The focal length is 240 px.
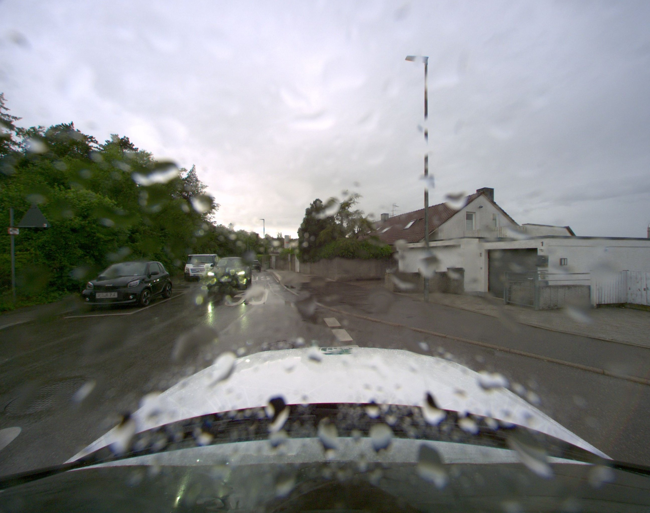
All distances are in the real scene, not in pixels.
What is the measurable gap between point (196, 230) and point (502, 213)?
81.8 feet

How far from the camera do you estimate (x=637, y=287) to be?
24.1 ft

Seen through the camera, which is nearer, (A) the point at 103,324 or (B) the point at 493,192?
(A) the point at 103,324

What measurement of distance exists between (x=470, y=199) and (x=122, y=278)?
21.0 meters

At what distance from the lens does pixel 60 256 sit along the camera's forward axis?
30.2 feet

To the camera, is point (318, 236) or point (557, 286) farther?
point (318, 236)

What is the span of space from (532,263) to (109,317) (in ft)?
48.4

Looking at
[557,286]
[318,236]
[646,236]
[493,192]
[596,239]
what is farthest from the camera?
[493,192]

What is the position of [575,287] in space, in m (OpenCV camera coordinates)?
(7.43, 0.96, 7.34)

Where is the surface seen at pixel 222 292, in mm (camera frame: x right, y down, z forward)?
(-5221, 1789, 11828)

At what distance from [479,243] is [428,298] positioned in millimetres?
5734

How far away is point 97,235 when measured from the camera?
10.5 m

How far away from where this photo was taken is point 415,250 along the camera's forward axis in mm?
15165

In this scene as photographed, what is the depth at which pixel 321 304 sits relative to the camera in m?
7.93

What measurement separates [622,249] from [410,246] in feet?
28.0

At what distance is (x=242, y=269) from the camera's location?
40.5ft

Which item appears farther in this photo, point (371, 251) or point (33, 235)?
point (371, 251)

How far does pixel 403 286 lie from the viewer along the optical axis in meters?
10.7

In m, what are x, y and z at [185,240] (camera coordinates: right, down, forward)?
(-12.63, -1.23, 21.30)

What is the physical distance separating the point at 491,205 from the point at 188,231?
24400 millimetres

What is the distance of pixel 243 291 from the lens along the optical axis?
11.7 metres

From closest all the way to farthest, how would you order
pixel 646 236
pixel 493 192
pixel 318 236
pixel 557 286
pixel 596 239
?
pixel 557 286
pixel 596 239
pixel 646 236
pixel 318 236
pixel 493 192

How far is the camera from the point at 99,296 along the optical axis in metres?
7.38
